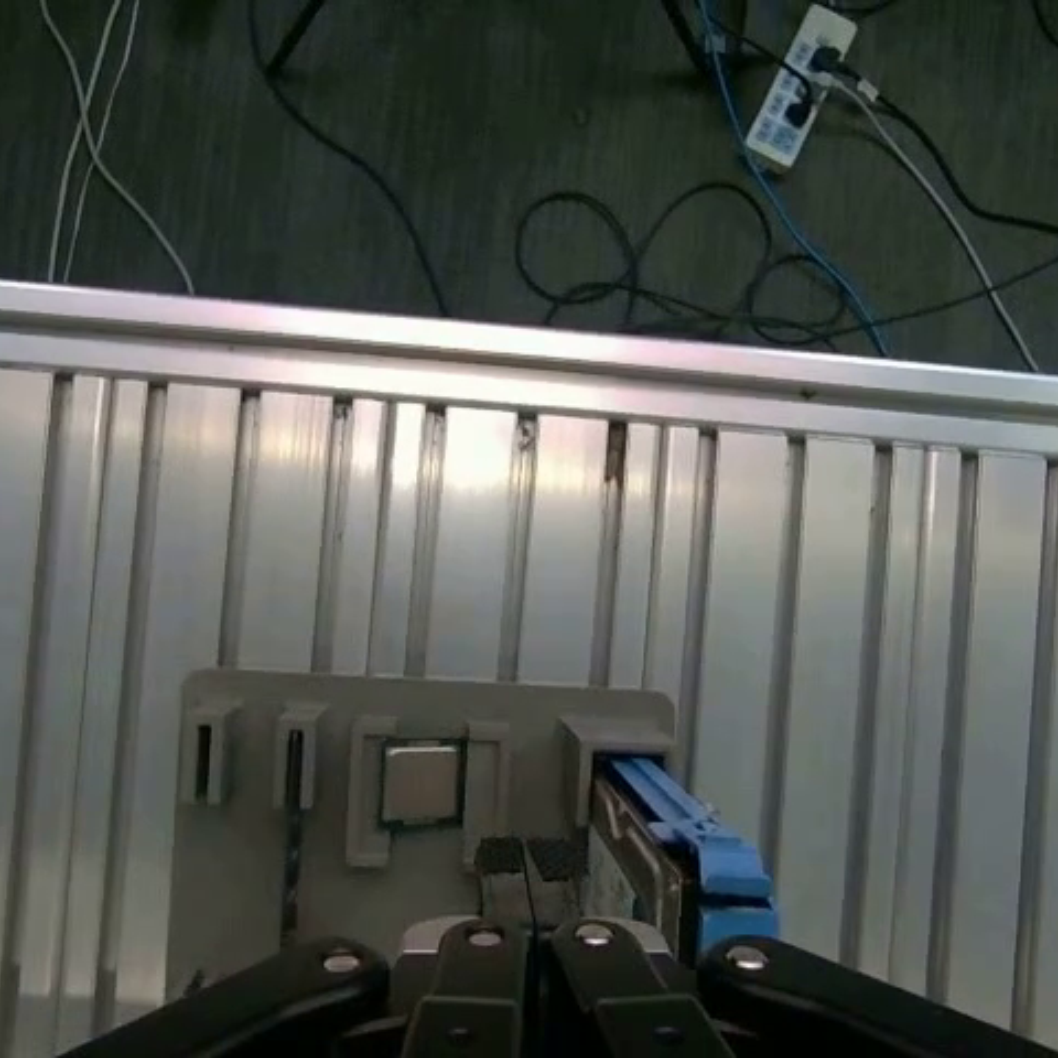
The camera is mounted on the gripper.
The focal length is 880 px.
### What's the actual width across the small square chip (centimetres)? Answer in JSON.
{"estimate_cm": 3.3}

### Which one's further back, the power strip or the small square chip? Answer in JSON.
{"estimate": "power strip"}

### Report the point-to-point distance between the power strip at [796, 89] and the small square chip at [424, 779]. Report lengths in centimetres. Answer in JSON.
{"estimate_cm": 124.9}

